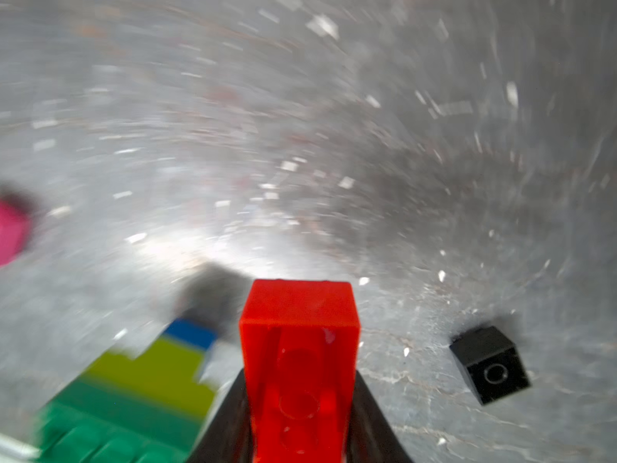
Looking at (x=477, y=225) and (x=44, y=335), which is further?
(x=44, y=335)

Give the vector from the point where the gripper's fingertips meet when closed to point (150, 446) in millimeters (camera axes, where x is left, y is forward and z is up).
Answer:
(70, 21, -40)

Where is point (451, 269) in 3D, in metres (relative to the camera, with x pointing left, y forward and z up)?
(-0.095, 0.174, -0.024)

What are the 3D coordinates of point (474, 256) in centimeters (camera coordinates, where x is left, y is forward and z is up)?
(-10.8, 17.2, -1.5)

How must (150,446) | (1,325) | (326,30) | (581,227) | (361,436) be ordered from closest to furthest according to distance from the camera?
1. (361,436)
2. (150,446)
3. (326,30)
4. (581,227)
5. (1,325)

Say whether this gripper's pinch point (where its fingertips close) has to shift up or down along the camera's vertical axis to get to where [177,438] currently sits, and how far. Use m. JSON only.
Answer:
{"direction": "down", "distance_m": 0.040}

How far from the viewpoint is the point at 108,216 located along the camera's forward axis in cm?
17.0

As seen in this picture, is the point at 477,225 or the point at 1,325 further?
the point at 1,325

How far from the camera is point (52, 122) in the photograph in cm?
15.8

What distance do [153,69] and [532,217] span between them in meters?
0.245

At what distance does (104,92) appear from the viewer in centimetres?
15.4

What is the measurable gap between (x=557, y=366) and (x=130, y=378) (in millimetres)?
276

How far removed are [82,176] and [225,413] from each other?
0.178m

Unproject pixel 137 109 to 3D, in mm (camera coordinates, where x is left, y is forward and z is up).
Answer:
(104, 156, 69)

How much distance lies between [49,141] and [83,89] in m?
0.039

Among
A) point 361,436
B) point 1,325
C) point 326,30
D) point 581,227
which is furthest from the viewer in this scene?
point 1,325

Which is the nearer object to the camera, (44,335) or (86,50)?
(86,50)

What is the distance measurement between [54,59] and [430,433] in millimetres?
348

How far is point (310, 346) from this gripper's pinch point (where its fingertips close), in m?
0.036

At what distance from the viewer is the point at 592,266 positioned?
172 mm

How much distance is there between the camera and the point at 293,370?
6.8 centimetres

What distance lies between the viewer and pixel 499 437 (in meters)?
0.202

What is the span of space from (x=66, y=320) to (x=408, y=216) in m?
0.253

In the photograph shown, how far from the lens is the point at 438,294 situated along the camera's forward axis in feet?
0.584

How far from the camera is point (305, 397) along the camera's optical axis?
0.070 metres

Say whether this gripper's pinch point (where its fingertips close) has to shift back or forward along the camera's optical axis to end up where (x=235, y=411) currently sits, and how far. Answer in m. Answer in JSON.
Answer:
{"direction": "back", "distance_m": 0.031}

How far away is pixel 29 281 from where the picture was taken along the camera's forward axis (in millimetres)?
182
